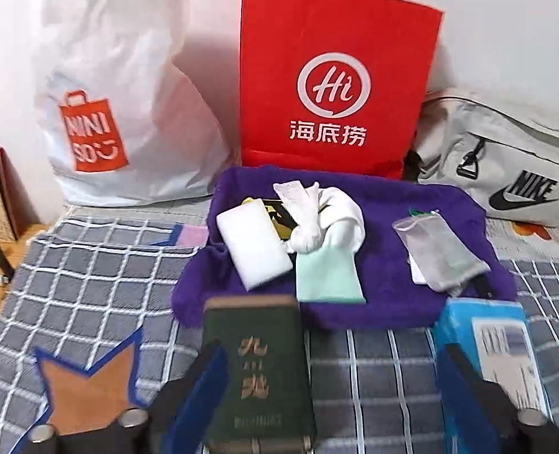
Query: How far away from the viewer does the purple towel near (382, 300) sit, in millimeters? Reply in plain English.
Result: The estimated depth of the purple towel near (382, 300) from the camera is 336mm.
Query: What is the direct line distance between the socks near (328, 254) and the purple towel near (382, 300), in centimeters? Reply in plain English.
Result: Straight-line distance, the socks near (328, 254) to the purple towel near (382, 300): 7.3cm.
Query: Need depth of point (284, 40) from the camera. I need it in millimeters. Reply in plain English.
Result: Point (284, 40) has a depth from the camera of 355mm.
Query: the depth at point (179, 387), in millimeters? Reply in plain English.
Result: In camera coordinates, point (179, 387) has a depth of 85mm.
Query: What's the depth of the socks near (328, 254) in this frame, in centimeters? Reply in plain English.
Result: The camera is separated from the socks near (328, 254) by 33.8cm.
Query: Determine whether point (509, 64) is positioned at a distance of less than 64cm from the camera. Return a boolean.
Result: true
